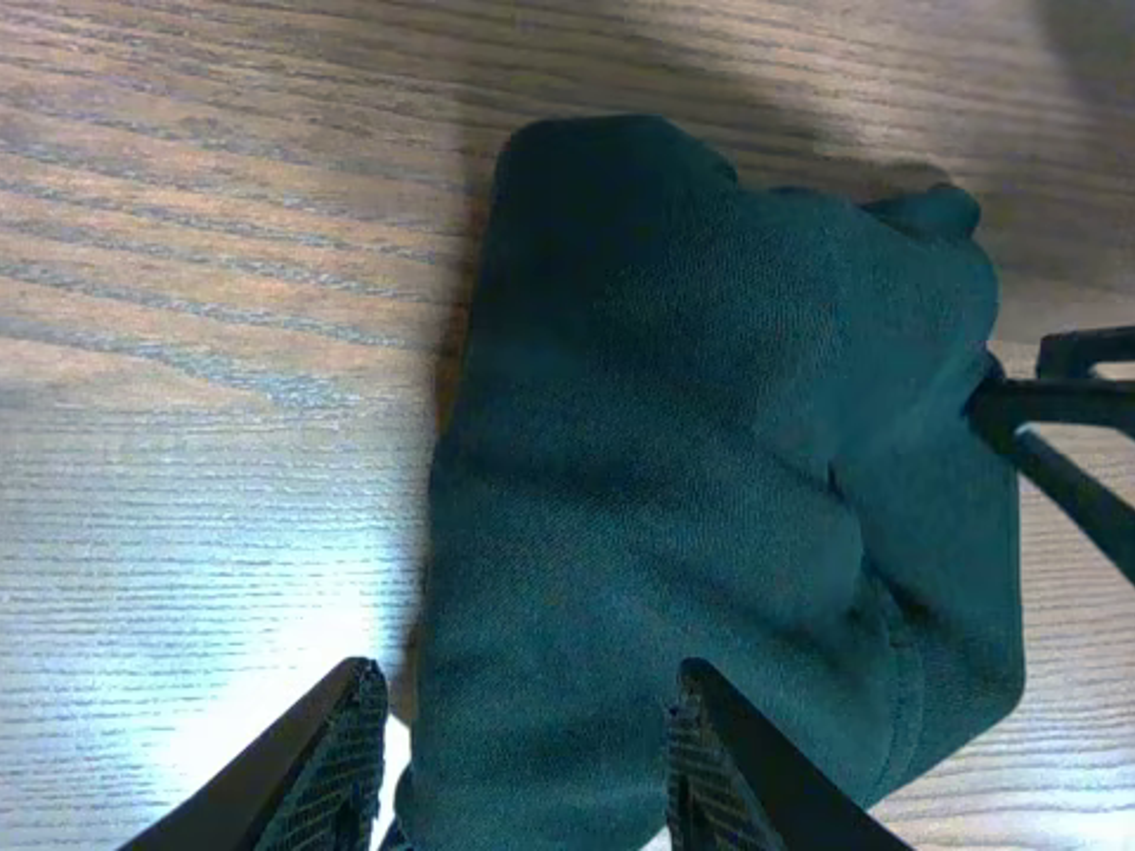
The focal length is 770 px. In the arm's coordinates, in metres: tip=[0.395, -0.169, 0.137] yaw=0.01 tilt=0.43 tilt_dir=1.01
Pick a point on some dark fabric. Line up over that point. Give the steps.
Dark fabric: at (724, 495)
Spot straight below the gripper: (397, 491)
Gap right in the picture ≈ 0.069 m
Gap up in the picture ≈ 0.010 m
Picture right, in the arm's axes = (cos(yaw), sin(yaw)) = (cos(0.01), sin(0.01)) = (1.000, 0.010)
Picture up, in the arm's axes = (-sin(yaw), cos(yaw)) = (-0.010, 1.000)
Move = gap right * picture right + gap up * picture up = 0.069 * (1.000, 0.010) + 0.010 * (-0.010, 1.000) = (0.069, 0.011) m
Goal = tip + move = (0.395, -0.169) + (0.069, 0.011) = (0.464, -0.158) m
Length of the move = sqrt(0.069^2 + 0.011^2) = 0.070 m
Already lined up (within 0.02 m)? 0.070 >= 0.02, so no
